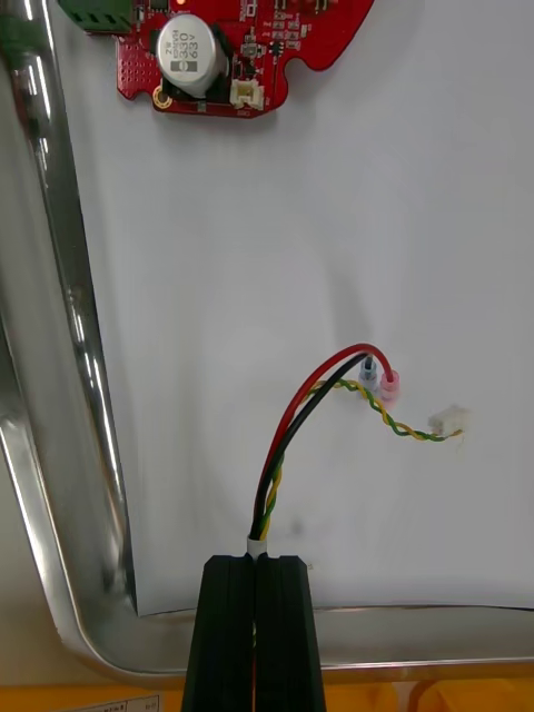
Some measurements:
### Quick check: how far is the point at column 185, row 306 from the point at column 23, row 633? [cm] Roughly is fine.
19

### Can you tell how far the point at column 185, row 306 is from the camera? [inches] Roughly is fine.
6

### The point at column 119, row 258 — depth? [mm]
150

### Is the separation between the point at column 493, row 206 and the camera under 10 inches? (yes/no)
yes

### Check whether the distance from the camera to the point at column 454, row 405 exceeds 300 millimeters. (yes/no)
no

